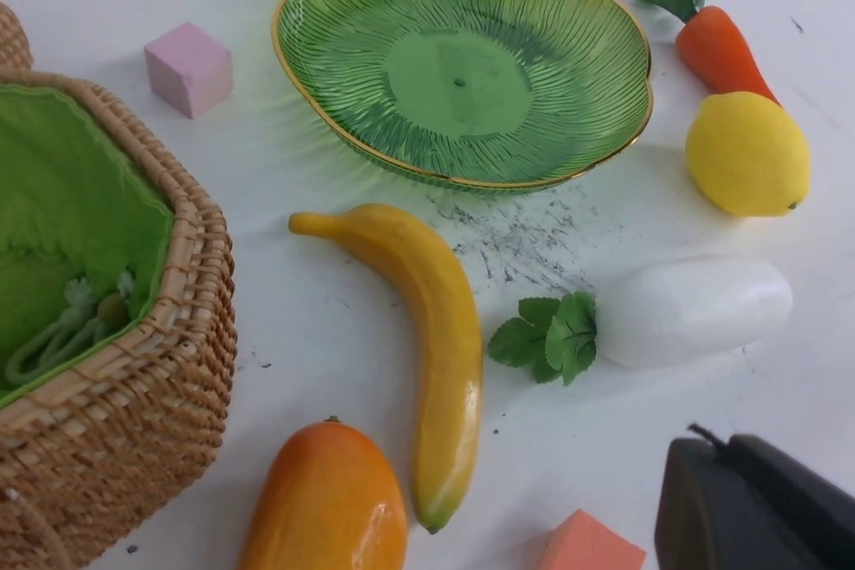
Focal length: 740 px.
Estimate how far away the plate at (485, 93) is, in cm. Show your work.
Real size ≈ 23.2 cm
Edge pixels: (304, 96), (651, 96)
Apparent size = 651 - 304 = 347 px
Depth = focal length * real size / apparent size = 740 * 23.2 / 347 = 49.5 cm
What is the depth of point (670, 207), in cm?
50.8
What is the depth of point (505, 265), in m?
0.452
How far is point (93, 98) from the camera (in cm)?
29.4
